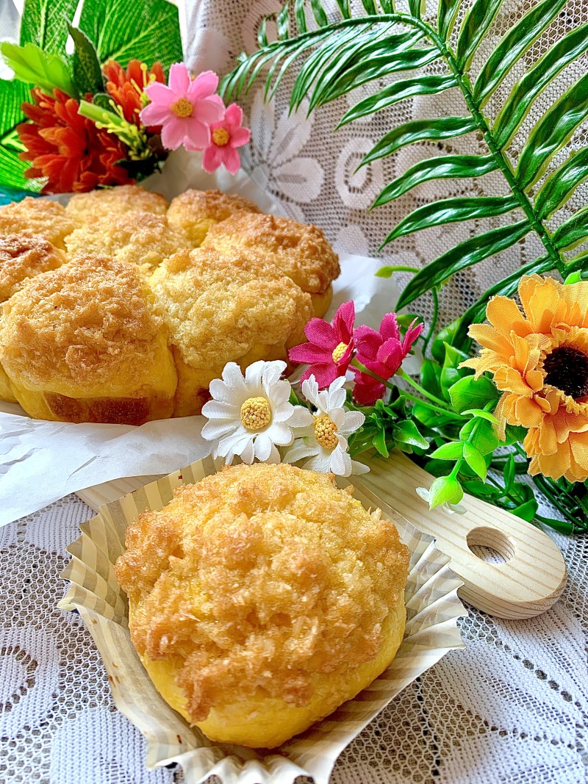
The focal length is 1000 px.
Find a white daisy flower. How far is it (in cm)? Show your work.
Location: (251, 412)
Edge pixels: (231, 463), (265, 362)
Apparent span = sqrt((265 - 231)^2 + (463 - 362)^2) = 107 px
Actual span ≈ 3.6 cm
Depth = focal length * actual span / apparent span = 1000 * 3.6 / 107 = 33.6 cm
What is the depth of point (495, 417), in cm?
31.0
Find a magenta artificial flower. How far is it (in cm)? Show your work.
Location: (380, 355)
Edge pixels: (359, 402), (395, 315)
Apparent span = sqrt((395 - 359)^2 + (402 - 315)^2) = 94 px
Actual span ≈ 3.2 cm
Depth = focal length * actual span / apparent span = 1000 * 3.2 / 94 = 34.0 cm
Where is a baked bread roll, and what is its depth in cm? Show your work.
Location: (263, 599)
Edge pixels: (131, 633), (407, 564)
Apparent span = sqrt((407 - 131)^2 + (633 - 564)^2) = 284 px
Actual span ≈ 8.0 cm
Depth = focal length * actual span / apparent span = 1000 * 8.0 / 284 = 28.2 cm
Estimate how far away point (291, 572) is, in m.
0.28
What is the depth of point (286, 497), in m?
0.30
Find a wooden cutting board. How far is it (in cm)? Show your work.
Location: (454, 538)
Edge pixels: (81, 491), (564, 570)
Apparent span = sqrt((564 - 81)^2 + (570 - 491)^2) = 489 px
Actual span ≈ 16.4 cm
Depth = focal length * actual span / apparent span = 1000 * 16.4 / 489 = 33.5 cm
